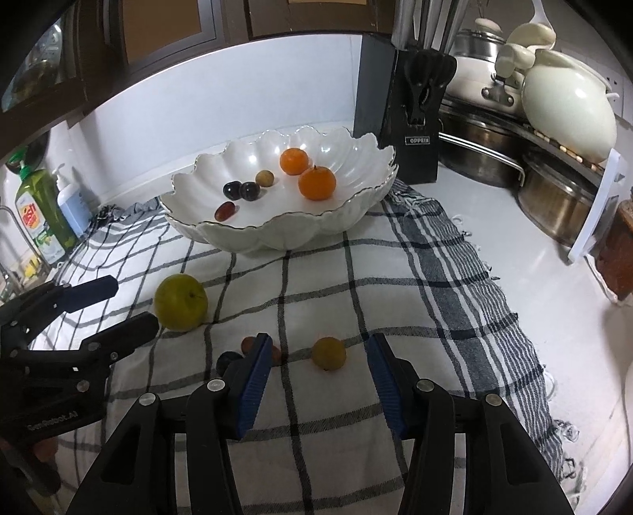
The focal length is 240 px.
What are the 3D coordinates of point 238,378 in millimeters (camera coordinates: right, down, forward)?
(-31, 40, 82)

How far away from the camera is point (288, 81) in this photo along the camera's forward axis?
334mm

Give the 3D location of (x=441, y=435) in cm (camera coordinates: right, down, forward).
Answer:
(3.4, 4.6, 5.1)

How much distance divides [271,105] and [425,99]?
0.270m

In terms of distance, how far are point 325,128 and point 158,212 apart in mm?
343

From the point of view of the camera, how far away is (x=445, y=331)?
16.7cm

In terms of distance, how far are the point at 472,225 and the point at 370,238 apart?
13.7 centimetres

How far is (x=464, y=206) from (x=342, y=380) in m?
0.277

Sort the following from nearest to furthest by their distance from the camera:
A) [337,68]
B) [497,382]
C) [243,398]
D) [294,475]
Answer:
1. [243,398]
2. [294,475]
3. [497,382]
4. [337,68]

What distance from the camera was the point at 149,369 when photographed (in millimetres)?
161

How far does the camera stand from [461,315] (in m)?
0.174

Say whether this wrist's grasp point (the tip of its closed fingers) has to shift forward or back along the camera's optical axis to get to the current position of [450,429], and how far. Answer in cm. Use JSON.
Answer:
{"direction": "back", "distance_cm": 7.7}

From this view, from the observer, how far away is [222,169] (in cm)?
33.6

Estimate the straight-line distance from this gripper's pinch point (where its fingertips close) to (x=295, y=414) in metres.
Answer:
0.058

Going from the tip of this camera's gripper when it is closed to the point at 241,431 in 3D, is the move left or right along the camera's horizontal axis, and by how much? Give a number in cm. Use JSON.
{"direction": "left", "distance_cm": 2.6}

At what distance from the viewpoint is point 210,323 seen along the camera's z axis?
192 millimetres

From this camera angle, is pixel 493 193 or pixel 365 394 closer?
pixel 365 394

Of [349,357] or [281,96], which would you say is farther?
[281,96]

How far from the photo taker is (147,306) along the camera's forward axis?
0.691ft

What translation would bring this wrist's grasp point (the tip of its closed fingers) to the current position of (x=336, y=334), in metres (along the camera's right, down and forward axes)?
(0.011, 0.009, 0.048)

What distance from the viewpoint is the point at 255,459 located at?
0.383 feet

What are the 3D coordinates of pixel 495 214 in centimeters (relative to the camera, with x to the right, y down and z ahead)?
(24.7, -8.1, 27.1)

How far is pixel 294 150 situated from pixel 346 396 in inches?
13.10

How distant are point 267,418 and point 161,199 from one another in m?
0.244

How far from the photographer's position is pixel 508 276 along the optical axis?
0.197m

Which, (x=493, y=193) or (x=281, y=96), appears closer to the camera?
(x=493, y=193)

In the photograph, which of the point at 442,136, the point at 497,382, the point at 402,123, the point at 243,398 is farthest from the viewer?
the point at 442,136
